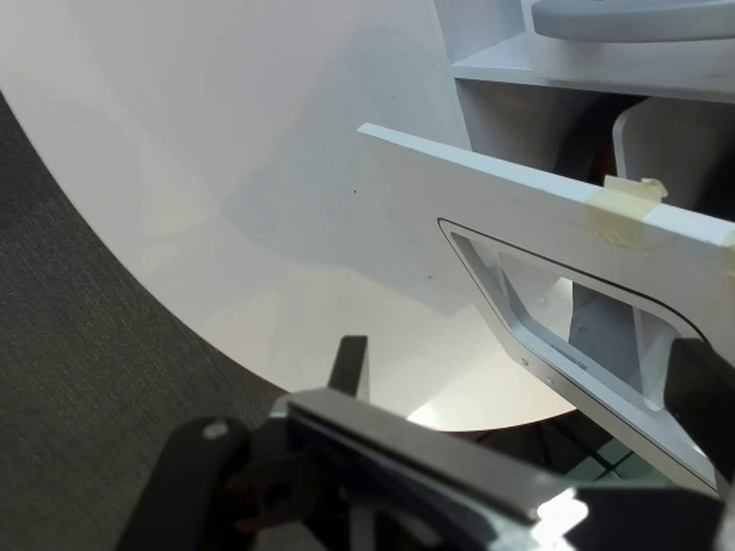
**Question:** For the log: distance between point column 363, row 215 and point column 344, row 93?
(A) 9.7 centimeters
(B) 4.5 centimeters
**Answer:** A

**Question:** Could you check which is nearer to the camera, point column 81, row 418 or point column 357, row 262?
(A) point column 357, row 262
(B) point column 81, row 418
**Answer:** A

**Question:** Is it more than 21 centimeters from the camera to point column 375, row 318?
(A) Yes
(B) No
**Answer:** A

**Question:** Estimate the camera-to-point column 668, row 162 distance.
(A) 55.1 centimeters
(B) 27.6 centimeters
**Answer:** B

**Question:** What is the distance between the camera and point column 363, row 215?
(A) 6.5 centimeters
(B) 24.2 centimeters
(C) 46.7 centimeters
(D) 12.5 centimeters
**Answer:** C

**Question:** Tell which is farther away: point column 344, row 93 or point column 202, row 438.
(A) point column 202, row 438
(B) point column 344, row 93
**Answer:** B

